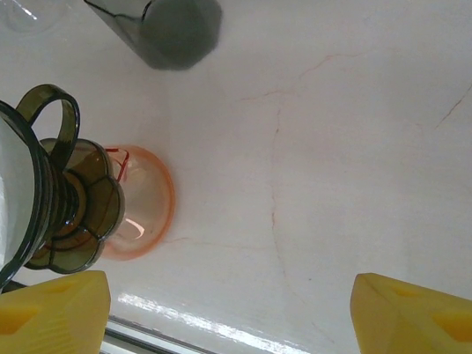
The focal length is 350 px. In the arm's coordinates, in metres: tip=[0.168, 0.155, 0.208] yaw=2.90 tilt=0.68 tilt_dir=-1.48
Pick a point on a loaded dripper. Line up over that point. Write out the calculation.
Loaded dripper: at (77, 210)
Where the gripper would land: (291, 247)
Gap right in the picture ~ -0.129 m
Gap up in the picture ~ 0.026 m
Picture right, in the arm's axes = (cos(yaw), sin(yaw)) = (cos(2.90), sin(2.90)) = (-0.971, 0.239)
Picture up, in the arm's axes = (-sin(yaw), cos(yaw)) = (-0.239, -0.971)
Move = gap right * picture right + gap up * picture up = -0.129 * (-0.971, 0.239) + 0.026 * (-0.239, -0.971) = (0.119, -0.056) m
Target = tip + move = (0.168, 0.155) + (0.119, -0.056) = (0.287, 0.099) m
Length of the move = sqrt(0.119**2 + (-0.056)**2) = 0.132 m
Lined up already (within 0.02 m)? 0.132 >= 0.02, so no
